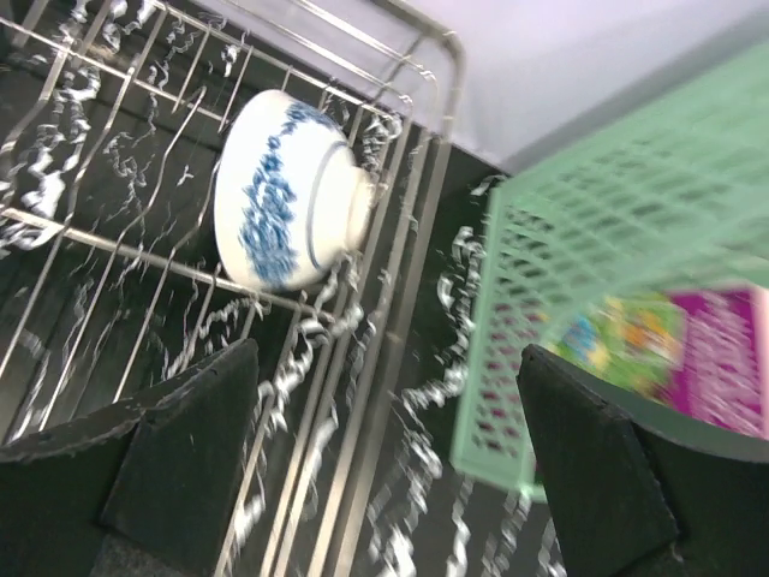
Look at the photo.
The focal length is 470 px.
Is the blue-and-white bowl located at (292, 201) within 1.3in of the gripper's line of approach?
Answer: No
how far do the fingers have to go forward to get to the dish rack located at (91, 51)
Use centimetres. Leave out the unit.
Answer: 25
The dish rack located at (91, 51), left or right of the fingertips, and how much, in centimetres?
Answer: 20 left
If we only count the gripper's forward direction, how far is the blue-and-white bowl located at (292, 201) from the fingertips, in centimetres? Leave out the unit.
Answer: 11
